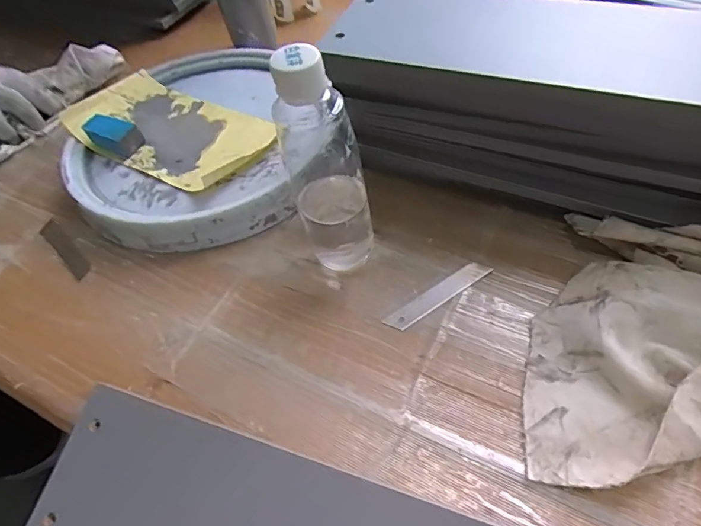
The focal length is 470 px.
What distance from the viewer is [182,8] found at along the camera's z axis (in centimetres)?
71.9

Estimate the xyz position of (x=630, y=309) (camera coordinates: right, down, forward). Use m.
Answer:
(0.206, 0.034, 0.328)

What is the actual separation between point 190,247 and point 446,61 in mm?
310

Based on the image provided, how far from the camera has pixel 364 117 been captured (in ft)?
1.585

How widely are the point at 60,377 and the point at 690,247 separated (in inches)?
20.67

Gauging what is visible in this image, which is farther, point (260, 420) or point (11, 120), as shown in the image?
point (11, 120)

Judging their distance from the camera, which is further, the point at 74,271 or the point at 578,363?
the point at 74,271

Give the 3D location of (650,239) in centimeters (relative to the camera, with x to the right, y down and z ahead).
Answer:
(23.6, -1.9, 34.9)

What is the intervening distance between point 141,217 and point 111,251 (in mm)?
48

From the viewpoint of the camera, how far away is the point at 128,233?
1.482 feet

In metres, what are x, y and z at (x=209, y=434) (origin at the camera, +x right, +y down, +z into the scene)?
(-0.112, 0.137, 0.384)

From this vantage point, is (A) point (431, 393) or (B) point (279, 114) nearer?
(B) point (279, 114)

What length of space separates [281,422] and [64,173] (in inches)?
13.55

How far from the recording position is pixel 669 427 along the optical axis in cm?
27.8

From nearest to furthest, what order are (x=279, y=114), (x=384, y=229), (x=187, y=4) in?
(x=279, y=114)
(x=384, y=229)
(x=187, y=4)

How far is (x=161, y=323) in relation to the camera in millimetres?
414

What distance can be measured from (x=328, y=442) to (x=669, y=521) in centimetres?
22.2

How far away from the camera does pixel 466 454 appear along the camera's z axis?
12.35 inches

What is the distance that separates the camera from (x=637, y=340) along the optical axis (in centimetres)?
32.7

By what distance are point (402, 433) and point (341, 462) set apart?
0.046 meters

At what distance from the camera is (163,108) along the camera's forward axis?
567 mm

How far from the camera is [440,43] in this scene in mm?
465

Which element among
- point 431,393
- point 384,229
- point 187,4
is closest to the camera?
point 431,393
